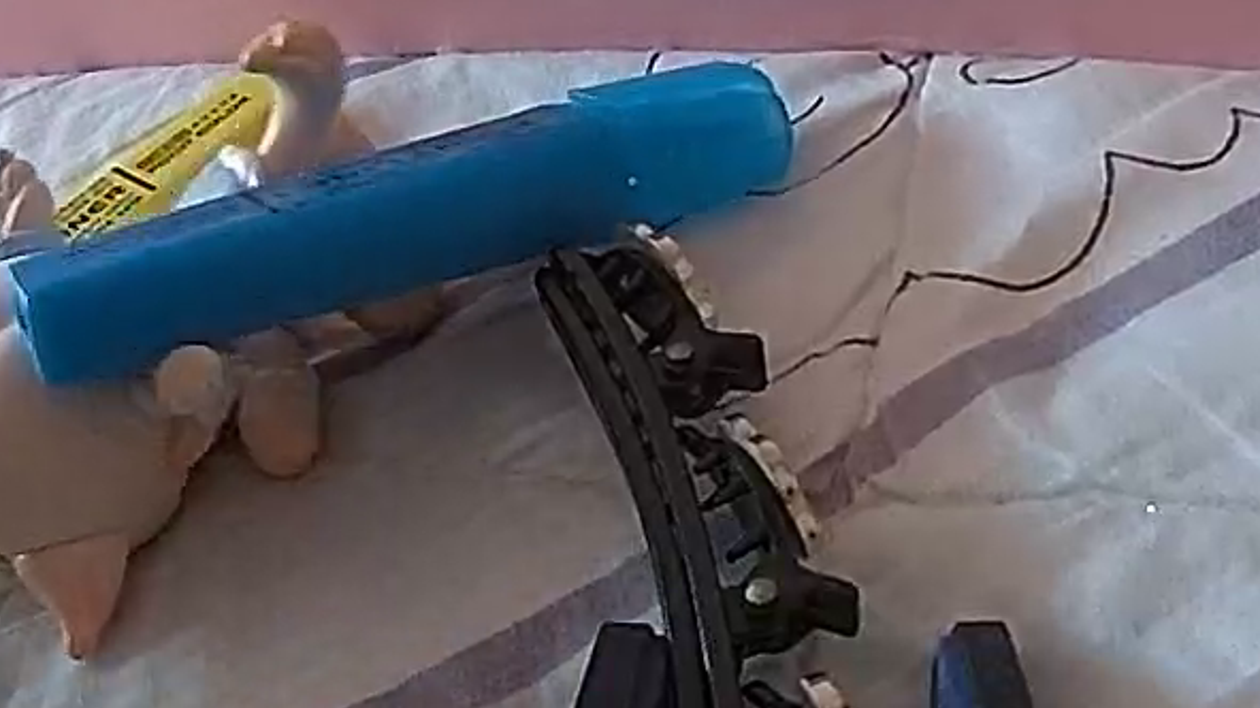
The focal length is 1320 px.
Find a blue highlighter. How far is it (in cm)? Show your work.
Pixel: (587, 167)
Edge pixels: (383, 149), (422, 287)
Size in pixels = sqrt((422 - 383)^2 + (287 - 149)^2) = 143 px
Real size ≈ 1.7 cm
Distance = focal length * real size / size in pixels = 1320 * 1.7 / 143 = 15.7 cm
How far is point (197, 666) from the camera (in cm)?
13.7
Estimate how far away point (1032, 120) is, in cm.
17.7
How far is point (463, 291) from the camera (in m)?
0.174
